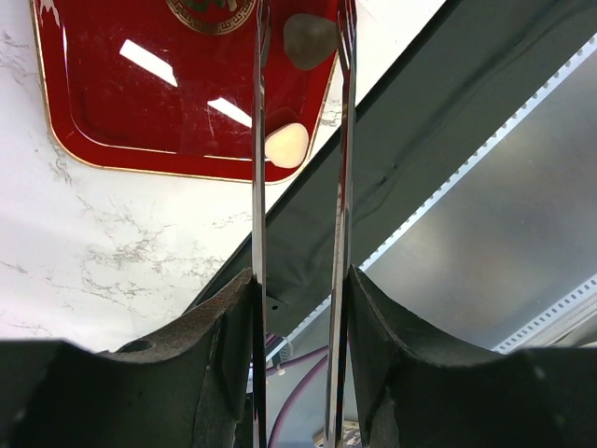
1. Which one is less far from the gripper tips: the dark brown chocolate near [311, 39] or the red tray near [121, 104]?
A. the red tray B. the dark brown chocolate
B.
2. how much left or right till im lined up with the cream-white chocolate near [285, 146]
left 1.1 centimetres
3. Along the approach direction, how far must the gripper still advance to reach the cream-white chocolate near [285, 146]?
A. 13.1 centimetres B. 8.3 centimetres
A.
